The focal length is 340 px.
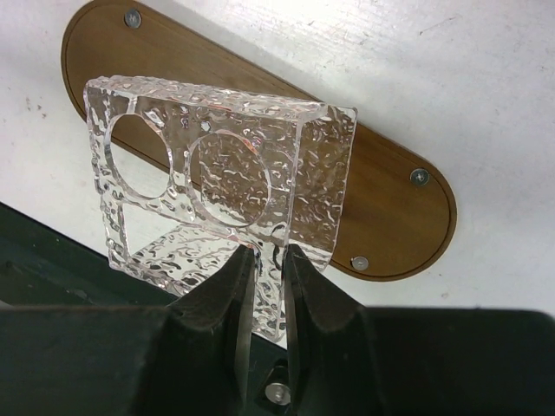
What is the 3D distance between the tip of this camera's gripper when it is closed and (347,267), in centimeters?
12.7

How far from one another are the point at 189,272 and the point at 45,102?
9.23 inches

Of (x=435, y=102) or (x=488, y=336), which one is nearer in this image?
(x=488, y=336)

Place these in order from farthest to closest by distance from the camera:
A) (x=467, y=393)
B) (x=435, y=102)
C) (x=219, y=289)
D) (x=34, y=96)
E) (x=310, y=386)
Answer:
1. (x=34, y=96)
2. (x=435, y=102)
3. (x=219, y=289)
4. (x=310, y=386)
5. (x=467, y=393)

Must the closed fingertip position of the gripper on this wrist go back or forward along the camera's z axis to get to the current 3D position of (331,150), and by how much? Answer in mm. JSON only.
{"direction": "forward", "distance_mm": 38}

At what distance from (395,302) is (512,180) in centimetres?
13.0

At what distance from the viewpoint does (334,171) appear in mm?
193

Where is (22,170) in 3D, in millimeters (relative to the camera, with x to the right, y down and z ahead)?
(-247, -36, 329)

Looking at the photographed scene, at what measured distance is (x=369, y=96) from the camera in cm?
23.6

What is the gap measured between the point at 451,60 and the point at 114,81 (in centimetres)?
20.0

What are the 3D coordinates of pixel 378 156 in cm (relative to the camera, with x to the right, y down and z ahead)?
(6.7, -3.3, 22.4)

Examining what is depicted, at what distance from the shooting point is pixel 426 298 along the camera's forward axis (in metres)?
0.282

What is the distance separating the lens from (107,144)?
15.1 cm

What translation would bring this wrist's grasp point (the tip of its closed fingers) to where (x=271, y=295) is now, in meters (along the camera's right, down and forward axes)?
(0.001, 0.018, -0.007)

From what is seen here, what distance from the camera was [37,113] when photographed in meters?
0.301

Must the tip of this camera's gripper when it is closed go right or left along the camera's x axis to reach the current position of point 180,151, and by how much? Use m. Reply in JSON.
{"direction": "left", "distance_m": 0.035}

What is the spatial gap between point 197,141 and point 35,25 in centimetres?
24.7

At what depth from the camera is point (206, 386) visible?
0.056 m

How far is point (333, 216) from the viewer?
205 mm

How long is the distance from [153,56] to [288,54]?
93 mm

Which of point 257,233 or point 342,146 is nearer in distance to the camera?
point 257,233

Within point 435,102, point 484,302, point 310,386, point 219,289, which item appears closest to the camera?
point 310,386

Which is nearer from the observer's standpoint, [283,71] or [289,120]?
[289,120]

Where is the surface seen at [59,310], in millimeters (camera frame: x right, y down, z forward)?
(-21, 10, 33)

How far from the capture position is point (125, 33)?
23.1 centimetres

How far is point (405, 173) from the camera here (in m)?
0.224

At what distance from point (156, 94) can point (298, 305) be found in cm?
9.9
